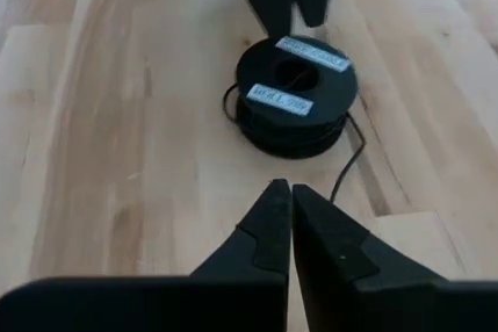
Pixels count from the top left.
Query: how far the small black plastic spool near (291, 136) from gripper fingers
Measure in m. Leave out the unit.
Result: 0.090
